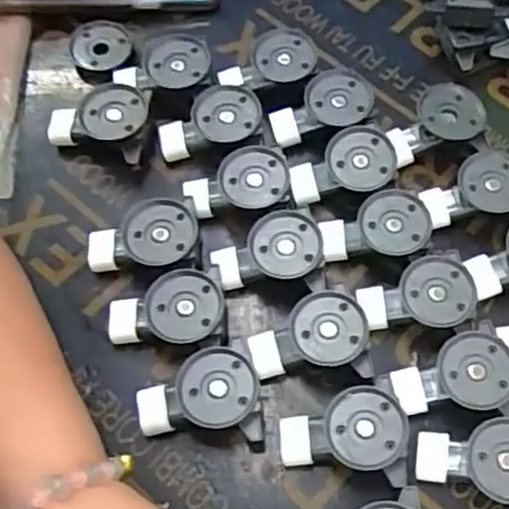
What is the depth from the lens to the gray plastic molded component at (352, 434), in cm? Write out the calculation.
Edges: (278, 429), (409, 429)
True span across the view ≈ 7.0 cm
Span in pixels = 409 - 278 = 131 px
Focal length ≈ 690 px
Distance = focal length × true span / span in pixels = 690 × 7.0 / 131 = 36.9 cm
